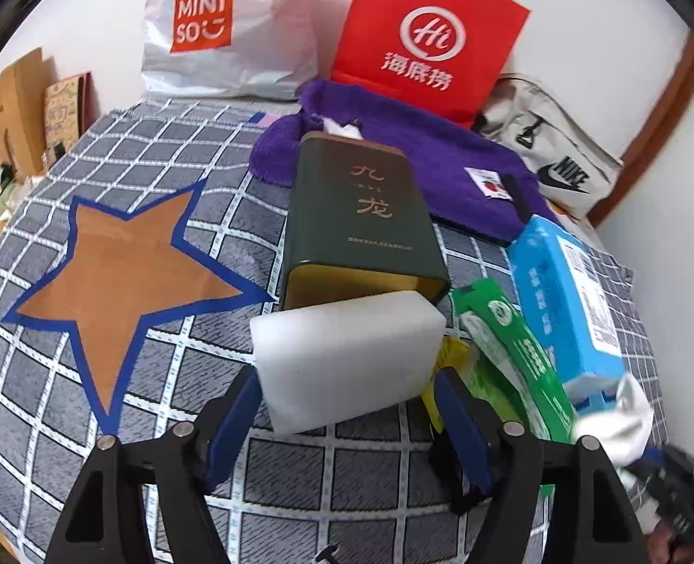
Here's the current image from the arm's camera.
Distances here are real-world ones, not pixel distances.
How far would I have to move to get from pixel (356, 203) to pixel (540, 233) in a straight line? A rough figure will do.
A straight line from pixel (356, 203) to pixel (540, 233) would be 19 centimeters long.

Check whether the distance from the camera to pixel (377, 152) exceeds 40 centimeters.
no

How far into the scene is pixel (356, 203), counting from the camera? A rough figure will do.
The camera sees pixel (356, 203) at a depth of 14 centimeters.

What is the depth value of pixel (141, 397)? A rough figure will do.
The depth of pixel (141, 397) is 11 centimeters.

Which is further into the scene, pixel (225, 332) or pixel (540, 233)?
Of the two, pixel (225, 332) and pixel (540, 233), the farther is pixel (540, 233).

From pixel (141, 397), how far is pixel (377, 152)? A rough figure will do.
Between pixel (141, 397) and pixel (377, 152), the distance is 21 centimeters.

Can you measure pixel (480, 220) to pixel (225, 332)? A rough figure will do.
The distance separating pixel (480, 220) and pixel (225, 332) is roughly 23 centimeters.

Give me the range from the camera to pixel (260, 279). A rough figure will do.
The estimated depth of pixel (260, 279) from the camera is 17 centimeters.

